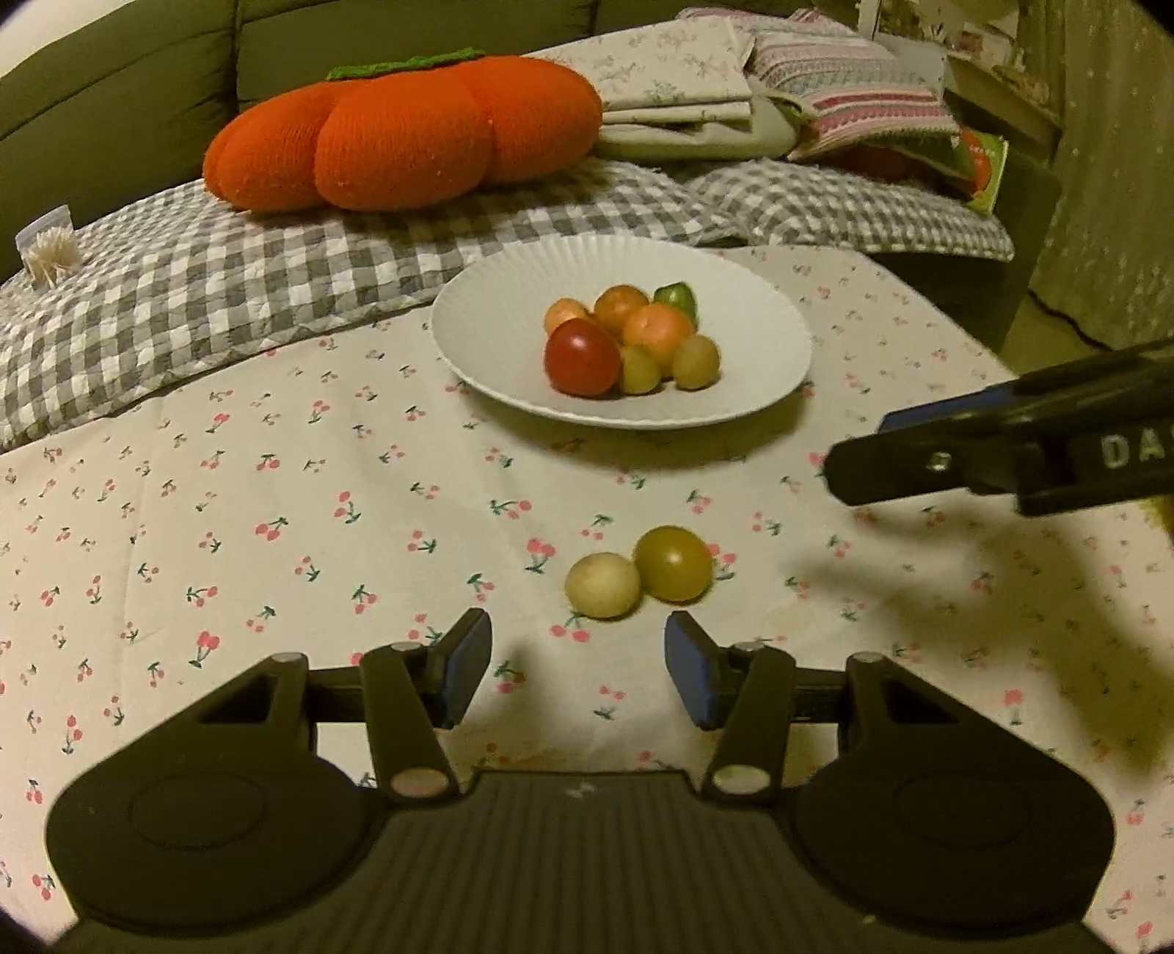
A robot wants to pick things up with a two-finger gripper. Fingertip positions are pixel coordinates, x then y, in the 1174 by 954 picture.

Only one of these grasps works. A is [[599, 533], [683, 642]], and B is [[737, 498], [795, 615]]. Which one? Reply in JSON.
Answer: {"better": "A", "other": "misses"}

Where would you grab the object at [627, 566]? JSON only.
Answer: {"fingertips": [[618, 510], [677, 656]]}

